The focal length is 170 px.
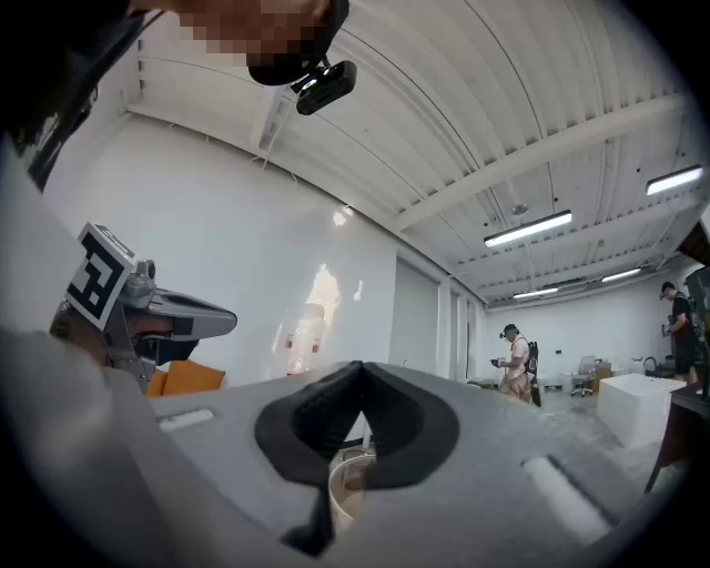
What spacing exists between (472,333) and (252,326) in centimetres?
485.4

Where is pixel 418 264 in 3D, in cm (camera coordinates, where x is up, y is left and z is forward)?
(27.4, -102.2, 284.1)

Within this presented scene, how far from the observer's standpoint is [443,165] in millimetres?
1435

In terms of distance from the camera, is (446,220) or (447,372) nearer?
(446,220)

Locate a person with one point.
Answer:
(516, 361)

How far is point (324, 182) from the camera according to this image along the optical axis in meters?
1.679

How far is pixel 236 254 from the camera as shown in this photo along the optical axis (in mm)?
1196

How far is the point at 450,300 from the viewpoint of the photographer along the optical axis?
11.768 ft

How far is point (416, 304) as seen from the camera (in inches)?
108.02

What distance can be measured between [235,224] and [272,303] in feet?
2.501

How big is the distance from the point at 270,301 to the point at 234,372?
0.636m

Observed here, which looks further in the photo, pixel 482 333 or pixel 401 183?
pixel 482 333

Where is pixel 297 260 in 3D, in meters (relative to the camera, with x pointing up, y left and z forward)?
(0.189, 0.588, 1.517)

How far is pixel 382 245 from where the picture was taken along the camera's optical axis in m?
2.266

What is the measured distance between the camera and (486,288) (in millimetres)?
3789

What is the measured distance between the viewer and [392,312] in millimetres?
2133

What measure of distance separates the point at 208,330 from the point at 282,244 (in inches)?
58.18

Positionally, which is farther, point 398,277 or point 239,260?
point 398,277
